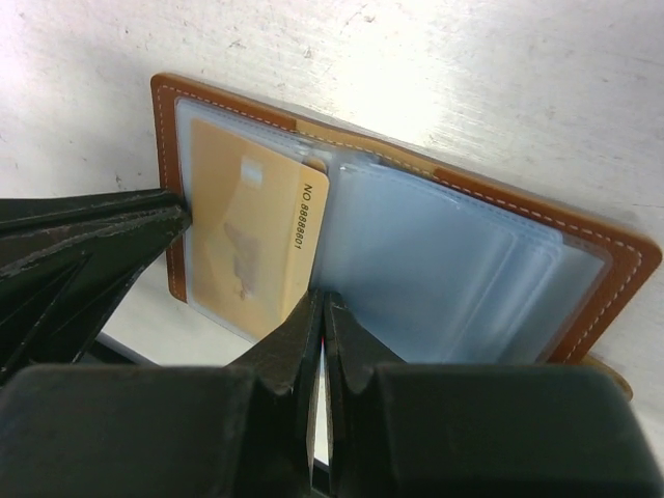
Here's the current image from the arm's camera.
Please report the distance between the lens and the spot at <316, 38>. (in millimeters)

Roughly 113 mm.

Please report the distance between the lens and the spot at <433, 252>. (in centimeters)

Looks like 12.0 cm.

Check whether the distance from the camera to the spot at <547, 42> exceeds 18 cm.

nope

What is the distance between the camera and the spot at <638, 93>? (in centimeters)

That's 8.9 cm.

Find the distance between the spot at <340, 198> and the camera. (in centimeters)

Looks like 12.6 cm.

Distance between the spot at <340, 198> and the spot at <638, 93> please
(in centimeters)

Roughly 7.7 cm in a straight line.

